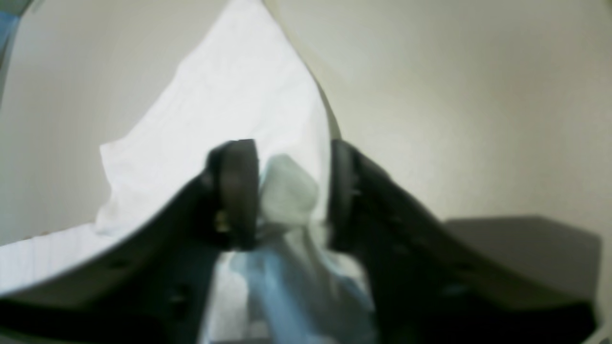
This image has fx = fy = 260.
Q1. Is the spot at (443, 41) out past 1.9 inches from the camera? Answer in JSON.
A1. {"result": true}

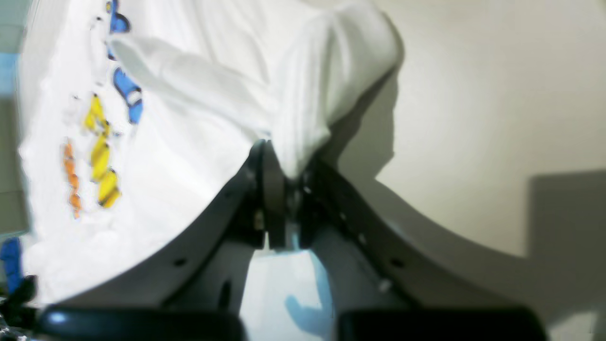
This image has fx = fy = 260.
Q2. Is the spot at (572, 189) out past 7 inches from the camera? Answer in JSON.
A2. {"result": false}

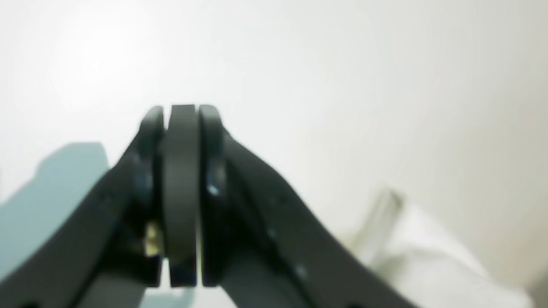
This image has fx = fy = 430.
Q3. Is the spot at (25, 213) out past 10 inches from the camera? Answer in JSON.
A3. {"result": false}

